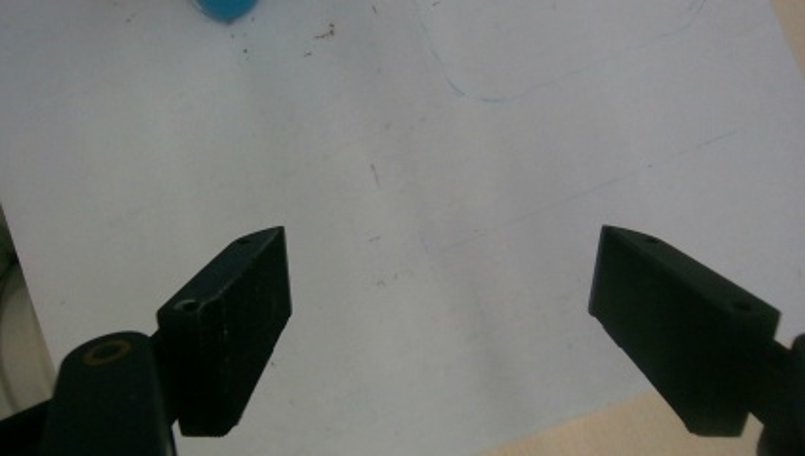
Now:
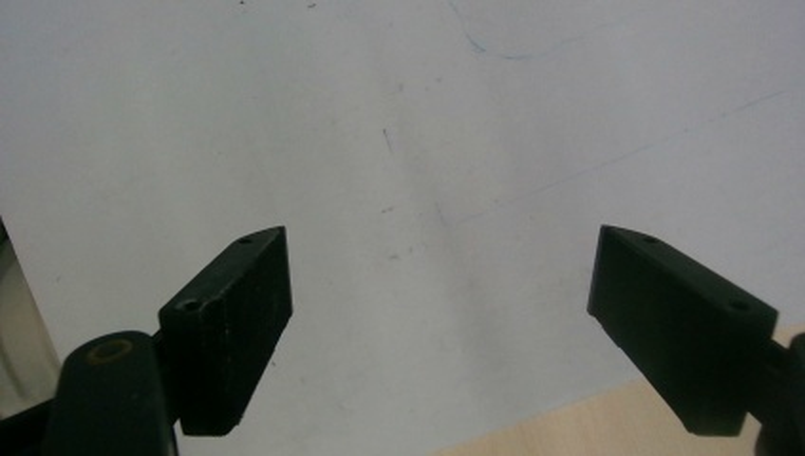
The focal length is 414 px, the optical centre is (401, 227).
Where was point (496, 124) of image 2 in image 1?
[475, 160]
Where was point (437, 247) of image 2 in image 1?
[421, 274]
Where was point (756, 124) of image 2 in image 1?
[714, 161]
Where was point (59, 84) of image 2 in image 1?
[76, 122]
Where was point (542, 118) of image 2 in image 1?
[517, 155]
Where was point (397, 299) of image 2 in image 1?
[383, 323]
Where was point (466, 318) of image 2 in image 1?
[448, 342]
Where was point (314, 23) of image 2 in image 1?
[309, 69]
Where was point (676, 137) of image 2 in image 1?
[642, 172]
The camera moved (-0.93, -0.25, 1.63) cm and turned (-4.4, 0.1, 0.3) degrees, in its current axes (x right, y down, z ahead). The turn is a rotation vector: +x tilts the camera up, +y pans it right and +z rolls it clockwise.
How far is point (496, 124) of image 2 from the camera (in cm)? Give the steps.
Match in image 1: (475, 160)
Lens distortion: small
With the camera's turn undone = (475, 160) rotated by (4.4, -0.1, -0.3) degrees = (475, 127)
Parallax in x = 475 - 496 = -21 px
Pixels from centre = 475 - 401 = 74 px
Depth = (focal length * move right - pixels from centre * move ahead) / parallax = (414 * (-0.93) - 74 * 1.63) / (-21) = (-385.02 - 120.62) / (-21) = -505.64 / (-21) = 24.1 cm
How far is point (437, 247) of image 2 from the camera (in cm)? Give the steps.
Match in image 1: (421, 274)
Lens distortion: small
With the camera's turn undone = (421, 274) rotated by (4.4, -0.1, -0.3) degrees = (420, 242)
Parallax in x = 420 - 437 = -17 px
Pixels from centre = 420 - 401 = 19 px
Depth = (focal length * move right - pixels from centre * move ahead) / parallax = (414 * (-0.93) - 19 * 1.63) / (-17) = (-385.02 - 30.97) / (-17) = -415.99 / (-17) = 24.5 cm
